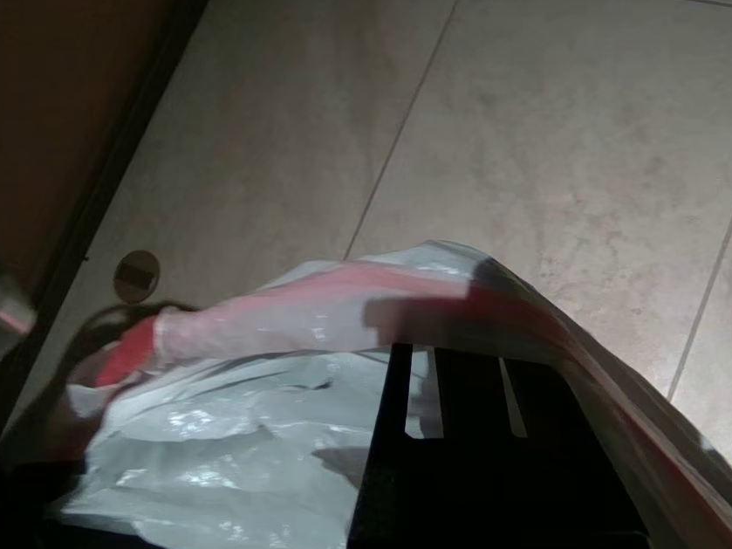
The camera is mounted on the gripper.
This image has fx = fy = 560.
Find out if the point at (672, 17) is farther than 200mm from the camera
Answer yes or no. Yes.
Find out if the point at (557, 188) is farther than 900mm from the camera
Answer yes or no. No.
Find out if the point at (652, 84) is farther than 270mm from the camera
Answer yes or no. Yes.
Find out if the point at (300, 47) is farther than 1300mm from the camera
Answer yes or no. No.
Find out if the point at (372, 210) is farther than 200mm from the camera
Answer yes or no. Yes.
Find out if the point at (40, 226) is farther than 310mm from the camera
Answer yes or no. Yes.
